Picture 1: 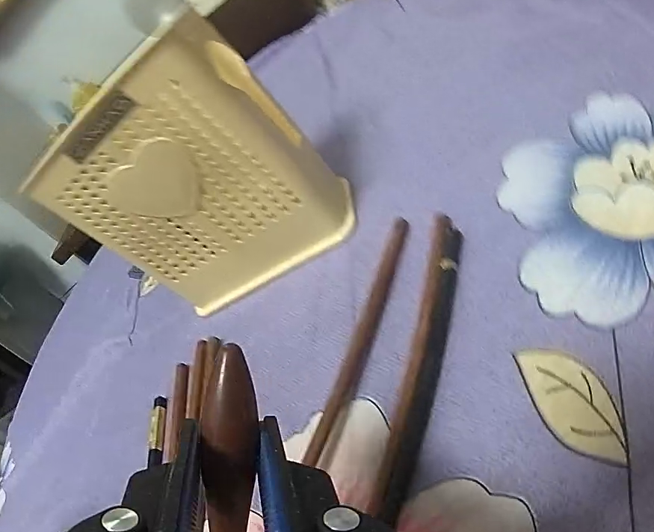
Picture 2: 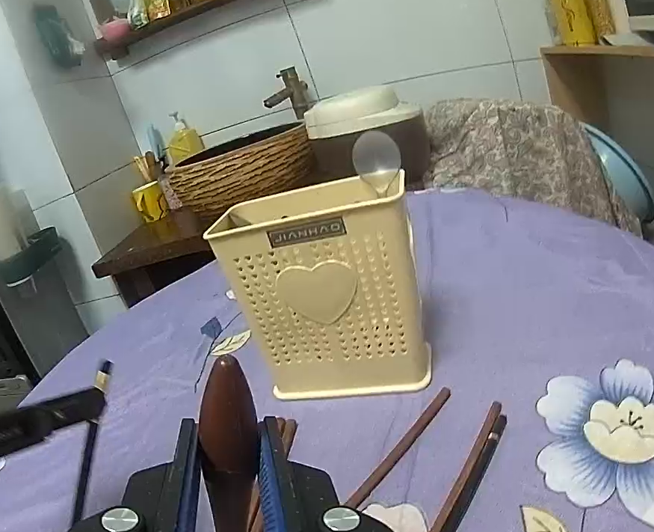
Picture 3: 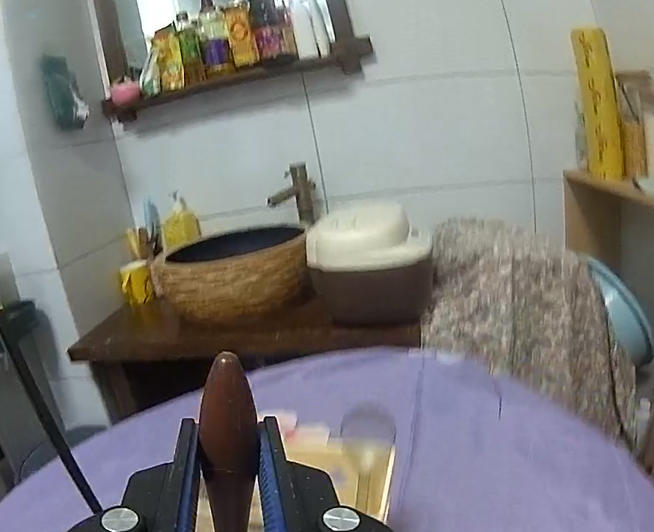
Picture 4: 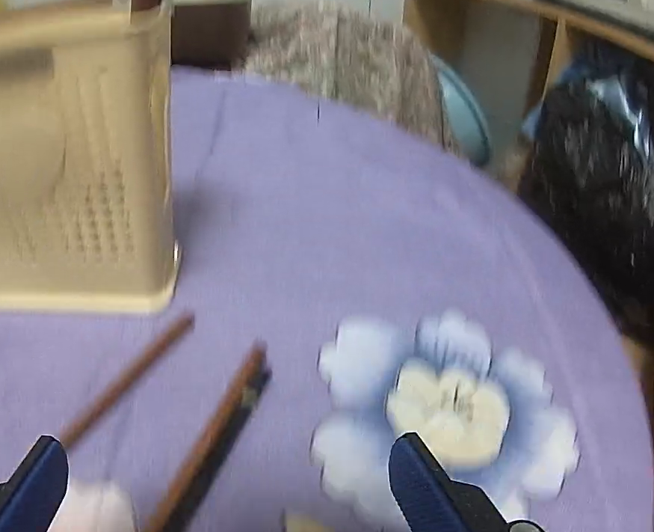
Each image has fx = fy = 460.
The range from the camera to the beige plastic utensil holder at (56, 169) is eighteen centimetres.
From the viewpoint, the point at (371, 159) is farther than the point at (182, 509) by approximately twenty-seven centimetres.
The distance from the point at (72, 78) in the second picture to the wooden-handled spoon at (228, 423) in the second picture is one hundred twenty-nine centimetres.
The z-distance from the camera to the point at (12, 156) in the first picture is ninety-seven centimetres.
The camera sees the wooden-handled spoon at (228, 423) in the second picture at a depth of ten centimetres.
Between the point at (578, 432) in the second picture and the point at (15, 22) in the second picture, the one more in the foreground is the point at (578, 432) in the second picture.
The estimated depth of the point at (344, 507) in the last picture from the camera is seventeen centimetres.
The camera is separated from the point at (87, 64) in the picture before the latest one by one hundred twelve centimetres.
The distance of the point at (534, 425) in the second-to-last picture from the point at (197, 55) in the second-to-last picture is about one hundred twelve centimetres.
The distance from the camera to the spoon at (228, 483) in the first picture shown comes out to ten centimetres.
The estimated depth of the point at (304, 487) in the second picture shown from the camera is nine centimetres.
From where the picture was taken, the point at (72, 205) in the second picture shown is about one hundred one centimetres away.
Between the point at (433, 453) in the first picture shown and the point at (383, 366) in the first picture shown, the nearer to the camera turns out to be the point at (433, 453) in the first picture shown.
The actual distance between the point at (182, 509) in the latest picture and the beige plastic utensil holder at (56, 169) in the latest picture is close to sixteen centimetres.
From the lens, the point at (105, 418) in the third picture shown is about one hundred five centimetres away.
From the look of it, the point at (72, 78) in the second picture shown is one hundred six centimetres from the camera.
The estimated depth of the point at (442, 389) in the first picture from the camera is seventeen centimetres.
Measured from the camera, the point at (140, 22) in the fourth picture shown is fifteen centimetres away.
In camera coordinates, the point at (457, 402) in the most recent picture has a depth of twenty-two centimetres.
